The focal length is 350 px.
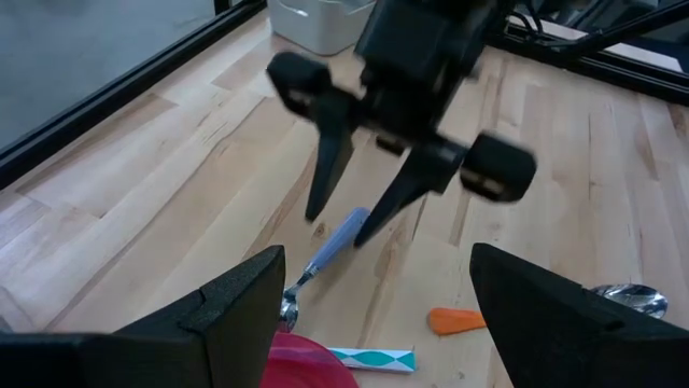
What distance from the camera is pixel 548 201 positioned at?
0.39 m

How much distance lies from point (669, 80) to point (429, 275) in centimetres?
58.8

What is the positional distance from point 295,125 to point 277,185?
0.315ft

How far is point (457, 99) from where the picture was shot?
492 mm

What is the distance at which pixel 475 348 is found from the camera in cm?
27.7

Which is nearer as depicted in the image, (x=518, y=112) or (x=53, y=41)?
(x=518, y=112)

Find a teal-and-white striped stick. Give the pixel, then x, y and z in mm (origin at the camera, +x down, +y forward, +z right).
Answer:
(370, 357), at (117, 254, 17)

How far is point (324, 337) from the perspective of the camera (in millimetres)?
269

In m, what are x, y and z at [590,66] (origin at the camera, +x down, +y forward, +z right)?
(-0.217, 0.571, 0.402)

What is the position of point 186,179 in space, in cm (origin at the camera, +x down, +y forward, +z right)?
(-1.8, 34.8, -16.1)

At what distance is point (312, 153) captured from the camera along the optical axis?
39.2 centimetres

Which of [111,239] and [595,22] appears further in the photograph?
[595,22]

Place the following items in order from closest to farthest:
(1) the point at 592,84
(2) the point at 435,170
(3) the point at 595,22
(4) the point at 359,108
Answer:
(2) the point at 435,170 < (4) the point at 359,108 < (1) the point at 592,84 < (3) the point at 595,22

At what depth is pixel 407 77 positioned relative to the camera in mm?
185

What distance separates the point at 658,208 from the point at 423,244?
0.986ft

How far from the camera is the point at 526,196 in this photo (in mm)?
389

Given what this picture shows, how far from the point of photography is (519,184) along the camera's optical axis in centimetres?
20.4

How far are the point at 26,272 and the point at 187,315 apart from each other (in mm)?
308
